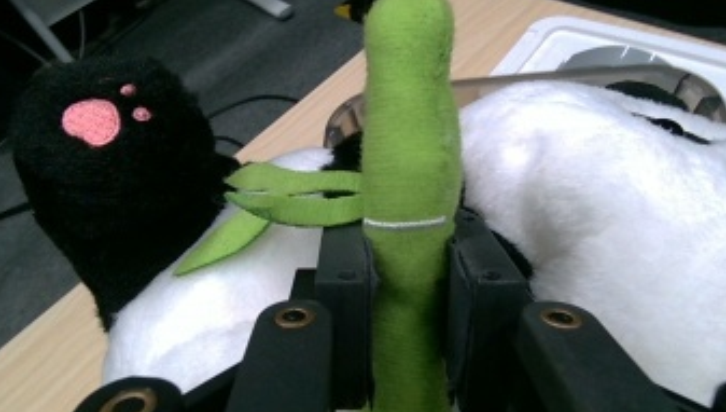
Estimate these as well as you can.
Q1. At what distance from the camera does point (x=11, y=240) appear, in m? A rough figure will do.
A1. Roughly 1.42 metres.

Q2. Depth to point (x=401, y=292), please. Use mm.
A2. Roughly 88 millimetres.

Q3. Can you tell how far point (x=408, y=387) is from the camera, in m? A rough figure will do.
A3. Roughly 0.09 metres.

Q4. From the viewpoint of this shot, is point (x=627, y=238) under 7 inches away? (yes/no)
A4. Yes.

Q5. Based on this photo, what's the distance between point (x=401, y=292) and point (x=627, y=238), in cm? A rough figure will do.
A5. Roughly 4 centimetres.

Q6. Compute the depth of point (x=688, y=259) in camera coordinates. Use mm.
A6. Roughly 76 millimetres.

